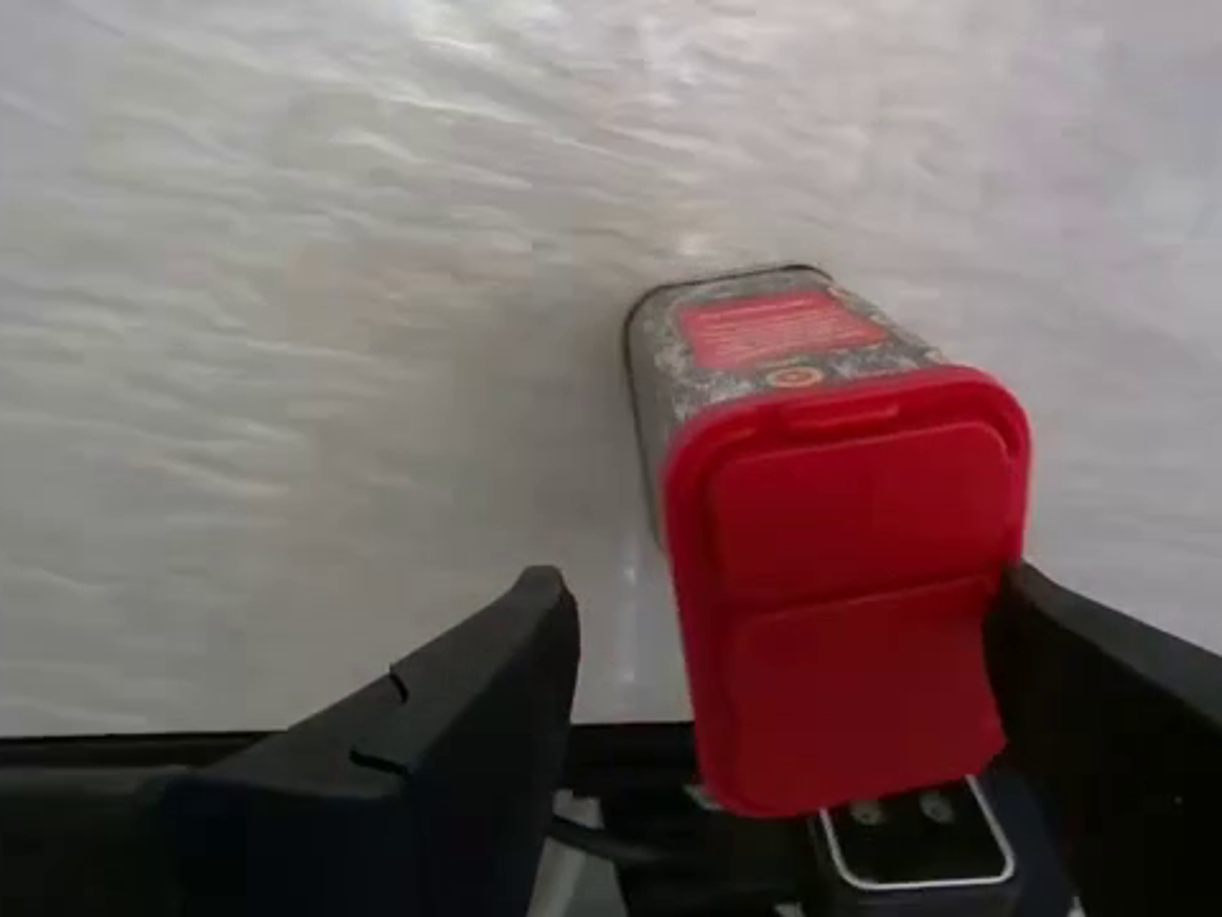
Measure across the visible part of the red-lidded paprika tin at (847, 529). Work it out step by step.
Physical size ≈ 4.5 cm
Endpoints: (668, 562), (1026, 498)
Size in pixels = √((1026 − 668)² + (562 − 498)²) = 364 px
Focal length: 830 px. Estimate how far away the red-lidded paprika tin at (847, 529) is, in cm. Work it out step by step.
Depth = focal length × physical size / size in pixels = 830 × 4.5 / 364 = 10.3 cm
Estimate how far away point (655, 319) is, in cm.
15.2
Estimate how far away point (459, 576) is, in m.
0.19
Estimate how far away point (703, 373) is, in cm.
11.5
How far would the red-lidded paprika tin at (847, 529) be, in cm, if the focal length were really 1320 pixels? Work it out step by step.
Depth = focal length × physical size / size in pixels = 1320 × 4.5 / 364 = 16.3 cm
